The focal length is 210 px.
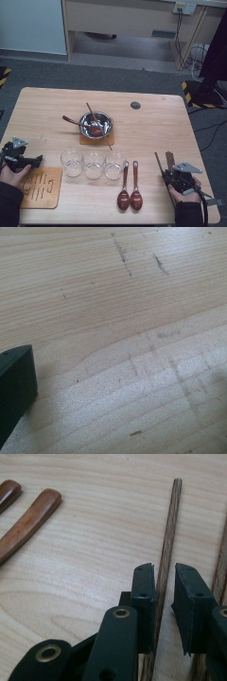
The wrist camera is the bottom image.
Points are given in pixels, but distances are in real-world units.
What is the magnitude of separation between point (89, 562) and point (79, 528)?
0.098 ft

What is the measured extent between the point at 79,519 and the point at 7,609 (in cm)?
7.4

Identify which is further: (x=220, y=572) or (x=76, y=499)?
(x=76, y=499)

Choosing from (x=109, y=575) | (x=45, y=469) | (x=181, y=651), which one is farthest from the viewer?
(x=45, y=469)

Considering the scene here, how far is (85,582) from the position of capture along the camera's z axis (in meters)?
0.130

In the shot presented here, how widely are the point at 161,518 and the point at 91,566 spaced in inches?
2.37

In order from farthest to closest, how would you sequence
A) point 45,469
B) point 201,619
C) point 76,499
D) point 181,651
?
point 45,469 > point 76,499 > point 181,651 > point 201,619

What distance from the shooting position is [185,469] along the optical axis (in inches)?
6.52

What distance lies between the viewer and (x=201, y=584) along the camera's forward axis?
7.7 cm

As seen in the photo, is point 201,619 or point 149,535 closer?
point 201,619

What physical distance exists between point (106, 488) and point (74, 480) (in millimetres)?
30

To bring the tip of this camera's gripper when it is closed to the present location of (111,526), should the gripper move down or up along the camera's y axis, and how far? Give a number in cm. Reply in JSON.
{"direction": "up", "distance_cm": 3.8}

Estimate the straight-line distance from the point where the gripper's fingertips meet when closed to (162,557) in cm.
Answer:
2.3

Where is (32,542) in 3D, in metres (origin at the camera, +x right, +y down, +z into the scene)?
(-0.055, -0.017, 0.152)

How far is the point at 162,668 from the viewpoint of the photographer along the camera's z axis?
0.327 ft

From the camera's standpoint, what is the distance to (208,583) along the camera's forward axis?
0.116 metres

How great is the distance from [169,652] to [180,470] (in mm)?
144

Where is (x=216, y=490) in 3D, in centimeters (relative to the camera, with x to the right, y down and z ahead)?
(8.0, -6.1, 15.0)

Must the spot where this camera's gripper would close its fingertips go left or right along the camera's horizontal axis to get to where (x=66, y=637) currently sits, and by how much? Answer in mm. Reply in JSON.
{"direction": "left", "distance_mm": 51}

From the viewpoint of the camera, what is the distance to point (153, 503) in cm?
15.3

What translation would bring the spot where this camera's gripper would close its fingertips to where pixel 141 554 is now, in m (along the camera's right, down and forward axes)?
(-0.008, -0.017, 0.024)

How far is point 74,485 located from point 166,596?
125mm

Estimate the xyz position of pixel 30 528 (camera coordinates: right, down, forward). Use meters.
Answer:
(-0.056, -0.027, 0.152)

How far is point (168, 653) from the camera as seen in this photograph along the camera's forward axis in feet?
0.336

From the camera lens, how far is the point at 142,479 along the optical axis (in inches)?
6.59

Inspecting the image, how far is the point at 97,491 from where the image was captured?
0.549 feet

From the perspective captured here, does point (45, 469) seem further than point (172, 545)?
Yes
